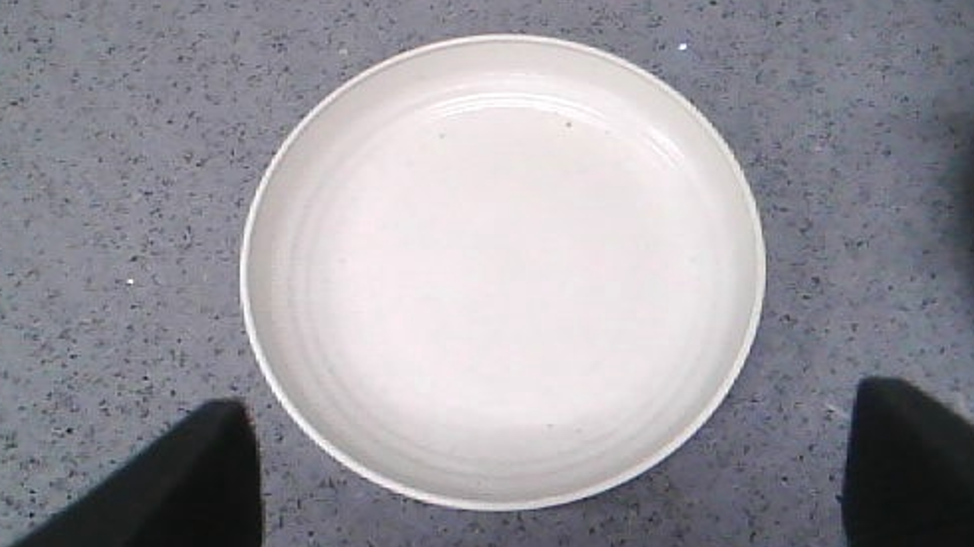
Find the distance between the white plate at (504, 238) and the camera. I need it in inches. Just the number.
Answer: 15.4
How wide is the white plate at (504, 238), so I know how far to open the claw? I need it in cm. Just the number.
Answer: 19.1
